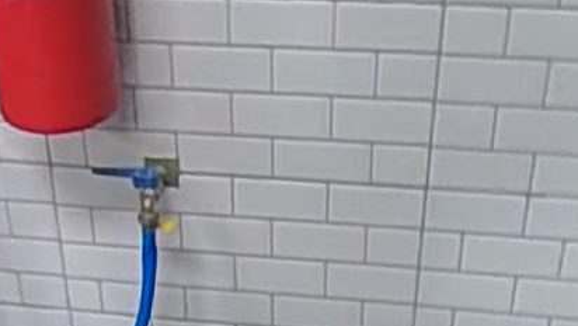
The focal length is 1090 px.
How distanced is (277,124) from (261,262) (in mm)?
219

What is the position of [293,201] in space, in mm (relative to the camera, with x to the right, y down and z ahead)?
(6, 54, 1526)

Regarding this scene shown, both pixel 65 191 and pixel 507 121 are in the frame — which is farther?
pixel 65 191

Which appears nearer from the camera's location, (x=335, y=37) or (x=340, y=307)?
(x=335, y=37)

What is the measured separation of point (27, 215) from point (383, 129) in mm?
557

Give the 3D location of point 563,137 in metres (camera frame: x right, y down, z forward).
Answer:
(0.332, -0.030, 1.379)

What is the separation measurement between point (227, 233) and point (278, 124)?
19.1 cm

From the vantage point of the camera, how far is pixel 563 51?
52.99 inches

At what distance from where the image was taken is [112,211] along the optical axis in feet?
5.12

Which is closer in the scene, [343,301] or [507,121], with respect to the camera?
[507,121]

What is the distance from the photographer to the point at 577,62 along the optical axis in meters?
1.33

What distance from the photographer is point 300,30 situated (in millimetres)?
1433

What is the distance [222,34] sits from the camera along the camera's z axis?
57.51 inches

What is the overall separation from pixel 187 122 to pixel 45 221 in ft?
0.94

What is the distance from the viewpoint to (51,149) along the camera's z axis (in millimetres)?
1538

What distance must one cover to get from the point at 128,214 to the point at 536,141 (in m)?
0.57

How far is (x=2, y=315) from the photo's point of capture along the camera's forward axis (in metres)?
1.72

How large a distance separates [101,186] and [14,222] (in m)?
0.19

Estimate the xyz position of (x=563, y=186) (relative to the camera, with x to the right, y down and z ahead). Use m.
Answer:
(0.344, 0.030, 1.422)

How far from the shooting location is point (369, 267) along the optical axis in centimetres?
154.9

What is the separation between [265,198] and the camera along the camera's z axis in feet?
5.00
